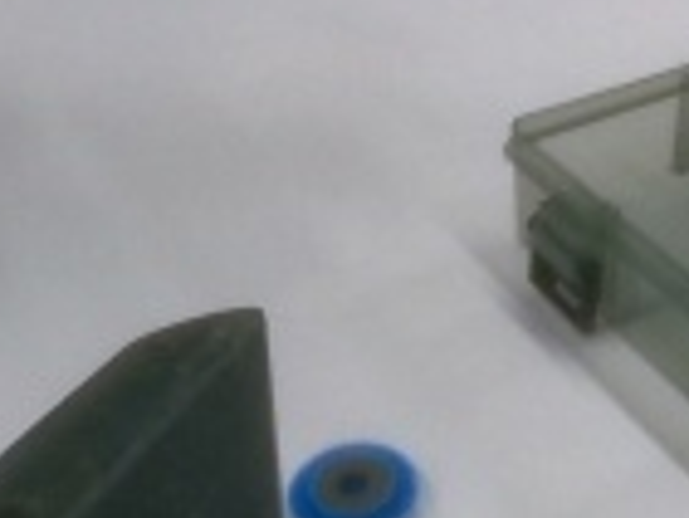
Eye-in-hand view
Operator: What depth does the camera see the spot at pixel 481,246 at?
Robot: 32.3 centimeters
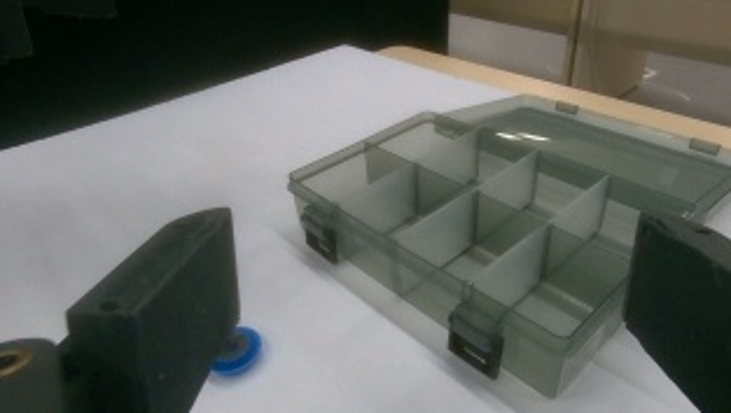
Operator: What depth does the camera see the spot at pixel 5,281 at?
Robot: 32.0 centimeters
